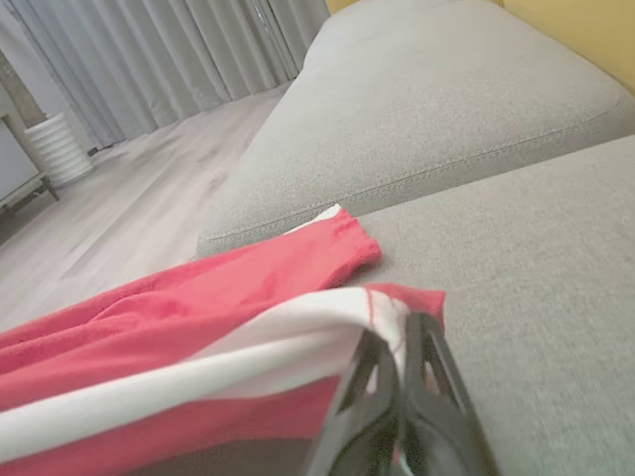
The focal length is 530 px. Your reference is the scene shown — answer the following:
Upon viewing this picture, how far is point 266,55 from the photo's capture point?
145.68 inches

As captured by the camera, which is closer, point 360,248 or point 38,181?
point 360,248

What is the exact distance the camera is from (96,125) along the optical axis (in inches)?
159.30

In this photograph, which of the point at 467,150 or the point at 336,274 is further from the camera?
the point at 467,150

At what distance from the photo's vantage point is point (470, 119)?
22.82 inches

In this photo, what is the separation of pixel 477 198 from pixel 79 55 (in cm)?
402.5

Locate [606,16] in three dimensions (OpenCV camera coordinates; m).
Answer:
(0.358, -0.277, 0.628)

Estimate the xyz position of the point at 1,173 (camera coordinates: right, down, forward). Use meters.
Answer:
(-1.518, -0.302, 2.803)

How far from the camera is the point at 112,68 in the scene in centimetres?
385.5

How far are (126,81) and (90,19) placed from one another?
0.408 m

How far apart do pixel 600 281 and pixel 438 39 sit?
31.81 inches

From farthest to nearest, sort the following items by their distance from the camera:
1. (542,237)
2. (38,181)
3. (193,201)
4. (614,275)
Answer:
(38,181) → (193,201) → (542,237) → (614,275)

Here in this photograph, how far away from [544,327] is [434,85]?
0.548 metres

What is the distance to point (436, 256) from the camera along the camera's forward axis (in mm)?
305

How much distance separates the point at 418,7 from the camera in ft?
4.913

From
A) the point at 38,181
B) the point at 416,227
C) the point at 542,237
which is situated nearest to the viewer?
the point at 542,237

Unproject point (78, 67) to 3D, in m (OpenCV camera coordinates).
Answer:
(-1.581, -1.131, 3.873)

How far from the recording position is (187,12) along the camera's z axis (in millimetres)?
3643

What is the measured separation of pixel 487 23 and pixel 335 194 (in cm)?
58.6

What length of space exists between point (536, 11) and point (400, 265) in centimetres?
91.5

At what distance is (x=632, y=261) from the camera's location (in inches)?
9.15

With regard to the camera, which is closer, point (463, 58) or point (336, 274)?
point (336, 274)

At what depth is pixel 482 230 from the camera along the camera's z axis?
1.034 feet
